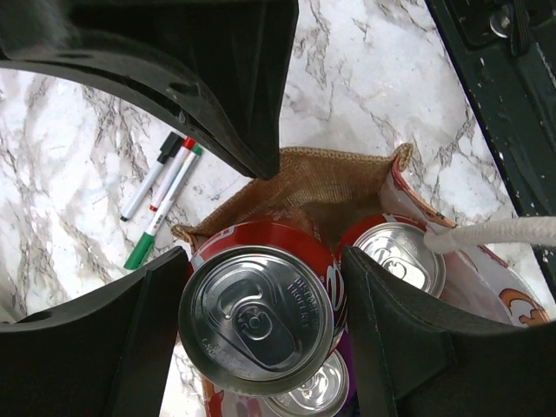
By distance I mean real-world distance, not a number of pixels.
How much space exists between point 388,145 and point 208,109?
0.23 m

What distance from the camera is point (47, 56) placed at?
0.07 meters

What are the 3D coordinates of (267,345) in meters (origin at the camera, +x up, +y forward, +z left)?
(-0.045, 0.115, 0.005)

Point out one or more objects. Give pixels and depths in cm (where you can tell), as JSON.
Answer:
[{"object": "white rope handle", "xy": [495, 233]}, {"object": "red beverage can", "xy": [261, 317], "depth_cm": 11.4}, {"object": "purple can", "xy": [317, 392], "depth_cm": 15.9}]

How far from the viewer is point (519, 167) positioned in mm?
287

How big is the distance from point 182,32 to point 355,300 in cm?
9.6

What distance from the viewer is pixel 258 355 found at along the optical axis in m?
0.12

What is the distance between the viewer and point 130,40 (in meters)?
0.07

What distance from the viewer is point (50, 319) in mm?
74

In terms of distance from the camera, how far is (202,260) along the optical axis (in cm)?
12.0

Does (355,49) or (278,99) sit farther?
(355,49)

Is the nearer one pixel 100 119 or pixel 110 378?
pixel 110 378

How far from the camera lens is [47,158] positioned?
1.242 ft

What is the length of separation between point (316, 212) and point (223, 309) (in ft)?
0.60

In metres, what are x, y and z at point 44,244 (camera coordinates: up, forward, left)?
(-0.034, 0.369, 0.259)

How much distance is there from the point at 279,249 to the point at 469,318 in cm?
6.0

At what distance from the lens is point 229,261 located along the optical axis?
0.379 feet

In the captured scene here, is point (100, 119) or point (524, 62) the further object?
point (100, 119)
